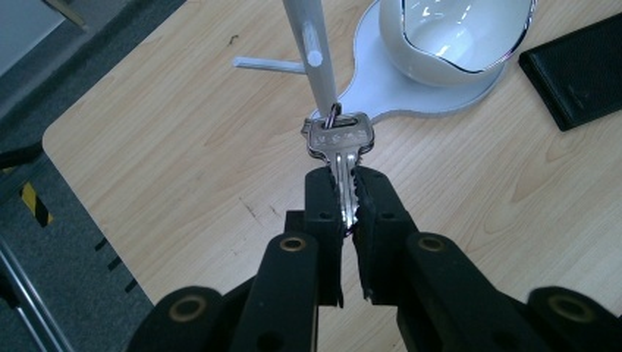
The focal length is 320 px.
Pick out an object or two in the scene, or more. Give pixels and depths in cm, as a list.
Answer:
- key (338, 140): 13.1 cm
- peg (267, 66): 21.9 cm

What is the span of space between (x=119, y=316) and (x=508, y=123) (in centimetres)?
114.6

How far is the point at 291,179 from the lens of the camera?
1.167ft

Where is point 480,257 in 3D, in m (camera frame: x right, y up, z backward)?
(0.167, -0.080, -0.312)

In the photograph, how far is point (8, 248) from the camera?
42.61 inches

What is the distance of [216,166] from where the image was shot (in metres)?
0.372

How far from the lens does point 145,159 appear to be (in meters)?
0.387

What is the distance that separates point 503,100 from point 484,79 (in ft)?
0.105

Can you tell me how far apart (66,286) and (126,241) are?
927mm

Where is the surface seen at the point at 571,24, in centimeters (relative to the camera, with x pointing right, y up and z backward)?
(28.8, 16.9, -35.0)

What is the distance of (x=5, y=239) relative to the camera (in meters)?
1.097

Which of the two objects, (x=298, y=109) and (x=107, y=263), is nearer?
(x=298, y=109)

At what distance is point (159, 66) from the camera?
1.358 ft

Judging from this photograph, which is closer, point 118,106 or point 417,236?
point 417,236

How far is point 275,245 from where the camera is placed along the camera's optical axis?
7.3cm

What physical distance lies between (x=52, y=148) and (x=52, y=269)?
896 millimetres

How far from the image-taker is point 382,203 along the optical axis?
0.087 metres

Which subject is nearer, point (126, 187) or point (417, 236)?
point (417, 236)
